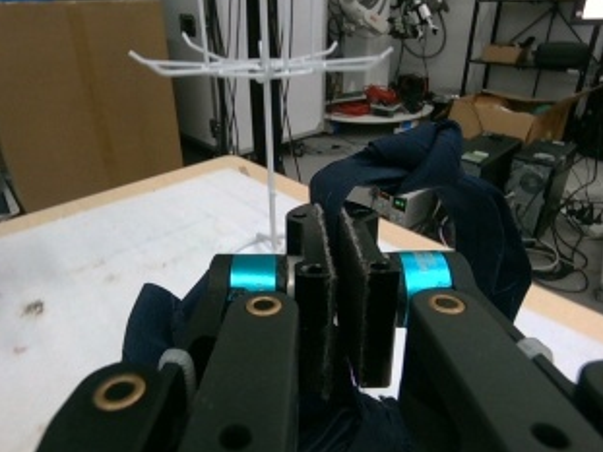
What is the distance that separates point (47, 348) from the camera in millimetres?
343

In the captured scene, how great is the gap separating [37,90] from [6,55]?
0.158 metres

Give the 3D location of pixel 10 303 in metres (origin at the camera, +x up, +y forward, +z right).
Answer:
(-0.075, 0.392, -0.280)

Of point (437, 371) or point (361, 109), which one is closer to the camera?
point (437, 371)

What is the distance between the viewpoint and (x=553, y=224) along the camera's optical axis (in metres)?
1.760

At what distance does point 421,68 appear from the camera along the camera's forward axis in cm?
344.5

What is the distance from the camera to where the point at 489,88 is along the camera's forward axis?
10.389 feet

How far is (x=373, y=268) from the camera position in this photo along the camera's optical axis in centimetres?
8.3

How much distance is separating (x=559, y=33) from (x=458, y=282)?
3.426 m

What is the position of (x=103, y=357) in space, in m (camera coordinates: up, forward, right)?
(-0.107, 0.335, -0.161)

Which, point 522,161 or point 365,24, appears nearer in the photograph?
point 522,161

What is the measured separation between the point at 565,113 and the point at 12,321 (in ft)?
9.319

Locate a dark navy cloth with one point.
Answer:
[446, 198]

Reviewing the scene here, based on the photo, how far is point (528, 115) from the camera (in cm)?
226.0

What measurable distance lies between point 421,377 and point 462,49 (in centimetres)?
357.9

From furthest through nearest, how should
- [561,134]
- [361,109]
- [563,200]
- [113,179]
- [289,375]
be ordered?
[361,109], [561,134], [113,179], [563,200], [289,375]

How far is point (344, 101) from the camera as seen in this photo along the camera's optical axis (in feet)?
10.075

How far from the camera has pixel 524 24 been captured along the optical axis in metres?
2.931
